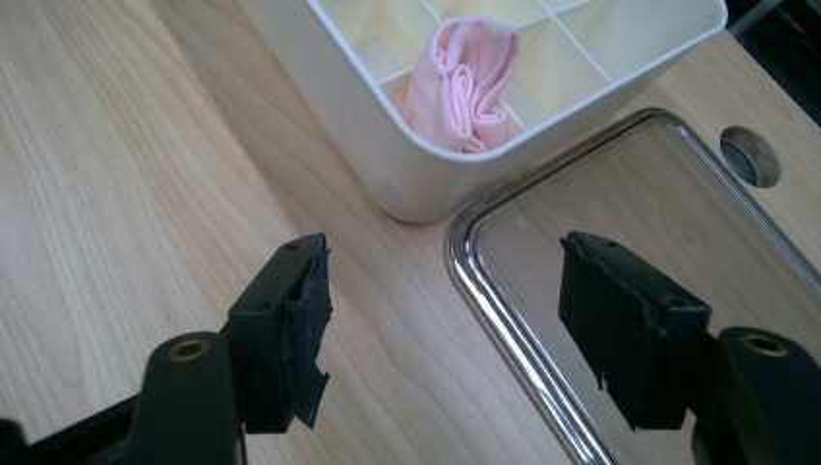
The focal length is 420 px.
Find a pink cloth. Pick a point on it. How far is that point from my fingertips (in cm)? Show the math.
Where the fingertips would meet: at (443, 256), depth ≈ 11.2 cm
Pink cloth: at (454, 115), depth ≈ 17.2 cm
Forward = object depth - fingertip depth = 17.2 - 11.2 = 6.0 cm
Right of the fingertips ≈ 0.9 cm
Down from the fingertips ≈ -5.4 cm
Straight-line distance = √(forward² + right² + down²) = √(6.0² + 0.9² + (-5.4)²) = 8.1 cm
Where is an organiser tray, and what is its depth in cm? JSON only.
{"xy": [639, 188], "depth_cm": 25.5}
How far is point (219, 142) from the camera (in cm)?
20.6
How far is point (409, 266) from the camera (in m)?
0.20
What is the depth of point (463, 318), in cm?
20.2
